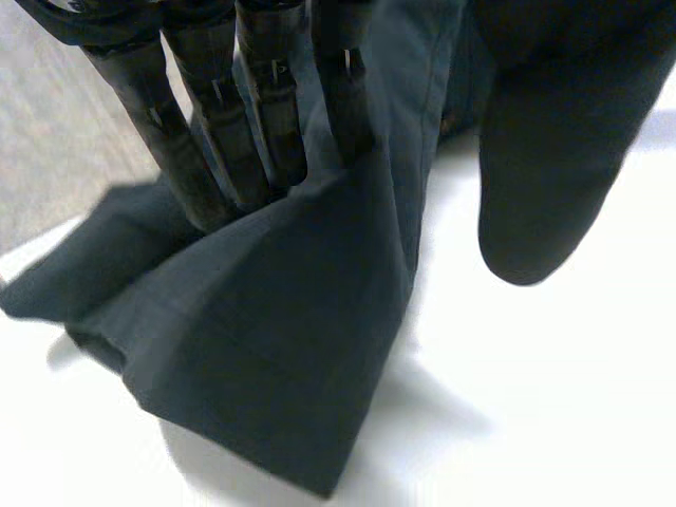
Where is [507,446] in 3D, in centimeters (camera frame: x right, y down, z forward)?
(8.2, 9.2, 19.9)

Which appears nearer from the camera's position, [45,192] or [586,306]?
[586,306]

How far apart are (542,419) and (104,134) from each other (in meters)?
0.740

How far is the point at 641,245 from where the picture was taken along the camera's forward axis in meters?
0.271

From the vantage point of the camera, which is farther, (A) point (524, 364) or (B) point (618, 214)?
(B) point (618, 214)

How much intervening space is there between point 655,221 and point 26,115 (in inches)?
30.88

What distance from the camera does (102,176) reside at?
27.36 inches

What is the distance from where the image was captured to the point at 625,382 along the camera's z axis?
212 millimetres

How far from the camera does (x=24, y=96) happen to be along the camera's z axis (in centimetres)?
61.0

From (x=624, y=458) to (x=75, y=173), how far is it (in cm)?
77.4

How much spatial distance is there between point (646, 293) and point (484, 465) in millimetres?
149

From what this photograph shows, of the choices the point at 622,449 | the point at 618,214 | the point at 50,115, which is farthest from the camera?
the point at 50,115

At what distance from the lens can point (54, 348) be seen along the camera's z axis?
31.5 centimetres

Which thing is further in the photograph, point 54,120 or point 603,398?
point 54,120

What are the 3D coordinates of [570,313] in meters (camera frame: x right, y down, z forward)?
(0.139, 0.034, 0.247)

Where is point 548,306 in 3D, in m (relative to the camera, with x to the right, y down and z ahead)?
(0.128, 0.030, 0.252)

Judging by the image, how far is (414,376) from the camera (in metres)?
0.235

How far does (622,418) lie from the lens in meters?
0.200

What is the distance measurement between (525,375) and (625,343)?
0.195 ft

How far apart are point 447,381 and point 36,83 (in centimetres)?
71.9

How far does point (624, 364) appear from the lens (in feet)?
0.717

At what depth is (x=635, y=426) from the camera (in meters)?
0.196

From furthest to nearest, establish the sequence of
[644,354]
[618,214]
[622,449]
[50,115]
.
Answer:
[50,115], [618,214], [644,354], [622,449]
